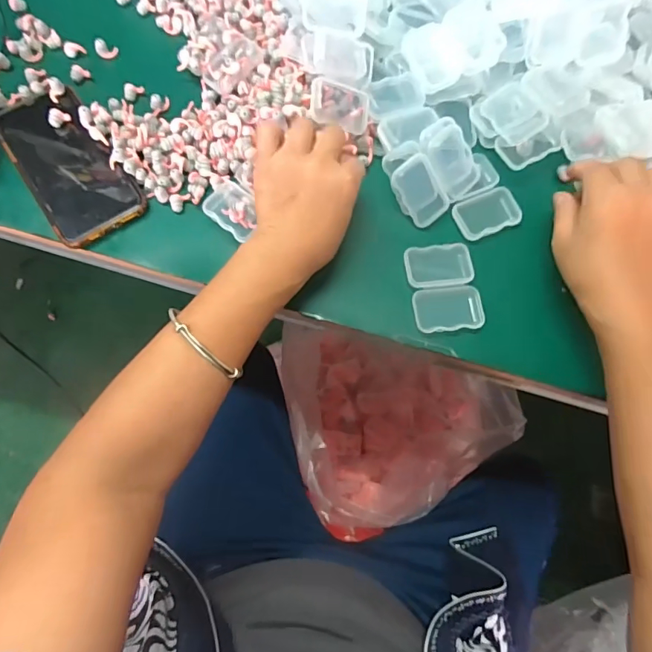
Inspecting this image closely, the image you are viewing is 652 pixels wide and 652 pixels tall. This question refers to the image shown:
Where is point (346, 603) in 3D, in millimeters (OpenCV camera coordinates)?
(16, 240, 376)

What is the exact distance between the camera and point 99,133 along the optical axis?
0.399 m

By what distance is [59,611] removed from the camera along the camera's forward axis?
187 millimetres

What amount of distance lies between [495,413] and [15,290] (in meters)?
1.072

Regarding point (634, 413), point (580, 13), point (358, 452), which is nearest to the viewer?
point (634, 413)

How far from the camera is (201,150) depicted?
41.3 cm

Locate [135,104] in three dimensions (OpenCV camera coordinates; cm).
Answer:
(-17.9, -20.4, 43.0)

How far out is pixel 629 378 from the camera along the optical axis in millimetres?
326

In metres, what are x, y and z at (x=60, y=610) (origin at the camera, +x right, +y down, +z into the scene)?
(-0.119, 0.128, 0.188)

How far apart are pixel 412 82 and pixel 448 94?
3.5 centimetres

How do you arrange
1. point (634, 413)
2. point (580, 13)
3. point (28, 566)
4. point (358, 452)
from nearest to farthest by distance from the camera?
point (28, 566), point (634, 413), point (580, 13), point (358, 452)

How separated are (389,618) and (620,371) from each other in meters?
0.264

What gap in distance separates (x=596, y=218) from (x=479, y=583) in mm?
346

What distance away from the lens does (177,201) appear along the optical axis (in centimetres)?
39.6

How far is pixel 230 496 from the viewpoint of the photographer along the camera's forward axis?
19.25 inches

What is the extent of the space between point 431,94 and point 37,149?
35.1cm

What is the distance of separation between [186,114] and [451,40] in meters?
0.245

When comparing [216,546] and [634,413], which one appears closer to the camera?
[634,413]

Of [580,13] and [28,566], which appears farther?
[580,13]

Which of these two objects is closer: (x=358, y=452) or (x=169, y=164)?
(x=169, y=164)

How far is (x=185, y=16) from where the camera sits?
1.513 feet

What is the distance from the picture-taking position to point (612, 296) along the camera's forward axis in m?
0.338

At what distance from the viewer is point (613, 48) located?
0.434 metres
